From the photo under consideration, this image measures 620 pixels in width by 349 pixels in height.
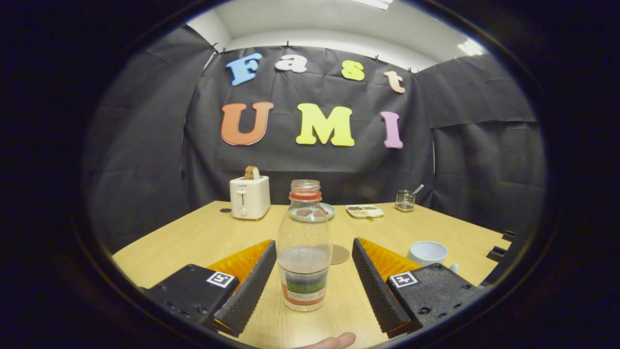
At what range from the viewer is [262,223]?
510 mm

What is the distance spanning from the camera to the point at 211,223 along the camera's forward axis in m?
0.464

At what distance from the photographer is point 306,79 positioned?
2.768ft

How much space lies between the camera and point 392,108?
0.933 meters

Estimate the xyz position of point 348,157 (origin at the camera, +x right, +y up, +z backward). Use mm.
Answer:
(189, 152, -877)

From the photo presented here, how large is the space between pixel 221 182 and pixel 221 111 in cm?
49.5

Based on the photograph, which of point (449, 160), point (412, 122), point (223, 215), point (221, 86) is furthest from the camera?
point (412, 122)

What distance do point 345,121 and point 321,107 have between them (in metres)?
0.172

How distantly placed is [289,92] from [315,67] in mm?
341

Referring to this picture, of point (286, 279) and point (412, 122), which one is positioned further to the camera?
point (412, 122)

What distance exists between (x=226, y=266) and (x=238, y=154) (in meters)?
0.821

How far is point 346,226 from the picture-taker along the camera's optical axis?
1.703ft

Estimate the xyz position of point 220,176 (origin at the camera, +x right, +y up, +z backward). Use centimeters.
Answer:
(-52.8, 2.5, -77.0)

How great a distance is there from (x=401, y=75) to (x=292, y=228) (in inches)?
63.11

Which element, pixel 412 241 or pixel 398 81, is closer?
pixel 412 241

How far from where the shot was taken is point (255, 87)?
2.588 feet

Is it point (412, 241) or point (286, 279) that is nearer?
point (286, 279)

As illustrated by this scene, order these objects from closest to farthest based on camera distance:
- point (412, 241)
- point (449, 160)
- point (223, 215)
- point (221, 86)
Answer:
point (412, 241)
point (223, 215)
point (221, 86)
point (449, 160)

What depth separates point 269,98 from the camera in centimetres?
80.9

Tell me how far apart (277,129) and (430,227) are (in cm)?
89.4

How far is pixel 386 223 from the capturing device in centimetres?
52.2

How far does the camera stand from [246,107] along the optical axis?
78.6 cm

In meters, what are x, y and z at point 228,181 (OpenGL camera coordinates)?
(-0.476, -0.006, -0.780)
